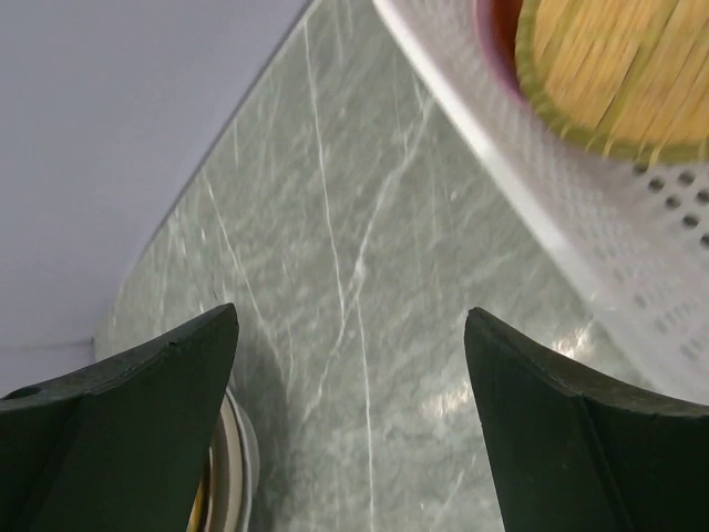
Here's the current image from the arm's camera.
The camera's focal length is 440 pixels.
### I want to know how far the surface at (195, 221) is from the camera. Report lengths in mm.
589 millimetres

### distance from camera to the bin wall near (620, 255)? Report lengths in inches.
7.3 inches

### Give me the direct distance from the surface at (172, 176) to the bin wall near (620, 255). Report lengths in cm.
58.7 centimetres

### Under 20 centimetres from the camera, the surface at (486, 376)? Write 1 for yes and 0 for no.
1

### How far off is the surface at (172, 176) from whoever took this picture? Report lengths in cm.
61.4 centimetres

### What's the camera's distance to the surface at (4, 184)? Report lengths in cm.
52.6 centimetres

